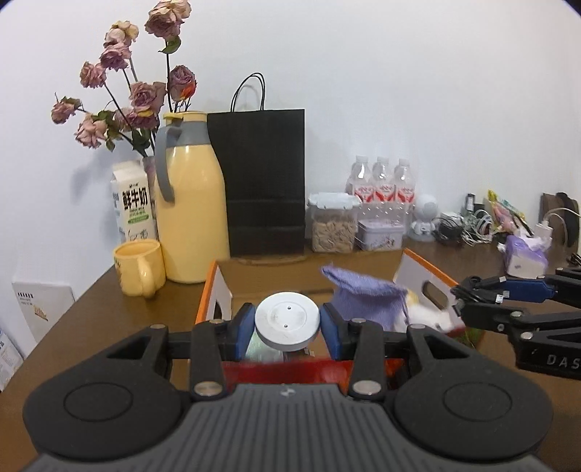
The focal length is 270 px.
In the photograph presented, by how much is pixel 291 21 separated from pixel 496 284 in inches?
29.23

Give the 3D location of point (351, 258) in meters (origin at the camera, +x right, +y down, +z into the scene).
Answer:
(0.102, 0.026, 0.438)

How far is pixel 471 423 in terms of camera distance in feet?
0.128

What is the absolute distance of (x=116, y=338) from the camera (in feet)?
1.027

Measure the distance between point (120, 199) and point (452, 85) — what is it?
953 millimetres

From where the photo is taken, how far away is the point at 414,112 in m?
0.650

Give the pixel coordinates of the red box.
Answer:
(214, 287)

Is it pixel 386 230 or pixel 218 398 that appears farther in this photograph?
pixel 386 230

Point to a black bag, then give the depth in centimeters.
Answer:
(265, 182), 58.3 centimeters

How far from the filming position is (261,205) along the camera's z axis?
1.958 ft

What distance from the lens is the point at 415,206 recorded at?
699mm

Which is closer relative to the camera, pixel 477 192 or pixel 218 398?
pixel 218 398

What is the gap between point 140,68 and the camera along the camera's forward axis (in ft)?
1.793

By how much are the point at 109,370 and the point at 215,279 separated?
0.314 m

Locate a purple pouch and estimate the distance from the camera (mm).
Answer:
(363, 301), 298 mm

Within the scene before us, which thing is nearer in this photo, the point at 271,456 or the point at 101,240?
the point at 271,456

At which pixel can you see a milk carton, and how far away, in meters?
(133,203), 0.504 meters

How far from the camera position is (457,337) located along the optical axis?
235mm

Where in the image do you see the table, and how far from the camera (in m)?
(91, 309), 0.372 m

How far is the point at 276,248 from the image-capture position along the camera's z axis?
62.5 cm

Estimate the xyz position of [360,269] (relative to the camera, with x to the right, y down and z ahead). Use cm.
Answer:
(12.1, 4.6, 44.9)

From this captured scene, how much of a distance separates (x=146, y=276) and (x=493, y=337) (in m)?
0.542

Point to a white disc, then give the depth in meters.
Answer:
(287,321), 0.133 meters
